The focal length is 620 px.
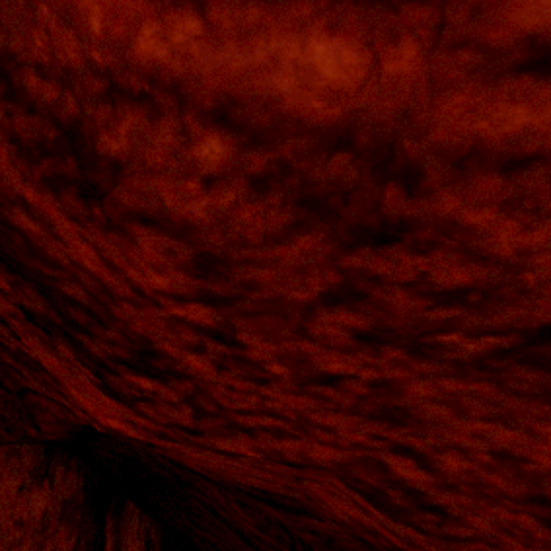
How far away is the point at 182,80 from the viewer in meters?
1.01

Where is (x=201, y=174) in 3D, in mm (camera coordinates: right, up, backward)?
(-136, 179, -1089)

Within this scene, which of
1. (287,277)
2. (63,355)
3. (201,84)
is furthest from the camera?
(63,355)

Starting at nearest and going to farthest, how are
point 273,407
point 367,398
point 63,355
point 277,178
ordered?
1. point 277,178
2. point 367,398
3. point 273,407
4. point 63,355

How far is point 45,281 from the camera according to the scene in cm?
153

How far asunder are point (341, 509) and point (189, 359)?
1.02m

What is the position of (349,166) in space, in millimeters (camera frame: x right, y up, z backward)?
(110, 178, -1048)

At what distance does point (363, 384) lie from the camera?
1462 millimetres

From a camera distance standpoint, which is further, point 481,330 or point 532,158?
point 481,330

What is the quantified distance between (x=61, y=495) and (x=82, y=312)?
517 centimetres

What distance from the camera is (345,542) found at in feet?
12.2

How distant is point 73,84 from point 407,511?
1450mm

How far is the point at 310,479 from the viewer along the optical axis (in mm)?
2102

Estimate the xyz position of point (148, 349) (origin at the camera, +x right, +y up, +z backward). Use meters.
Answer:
(-0.32, -0.18, -1.53)

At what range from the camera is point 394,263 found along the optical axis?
1.17m

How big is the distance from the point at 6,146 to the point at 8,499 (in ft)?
17.5

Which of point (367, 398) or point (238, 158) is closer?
point (238, 158)

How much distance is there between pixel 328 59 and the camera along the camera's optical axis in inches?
37.6

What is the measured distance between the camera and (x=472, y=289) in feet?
3.93

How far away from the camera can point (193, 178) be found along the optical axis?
1.10 metres

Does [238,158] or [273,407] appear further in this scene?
[273,407]

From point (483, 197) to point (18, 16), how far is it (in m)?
0.89

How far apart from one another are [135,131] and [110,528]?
605 centimetres
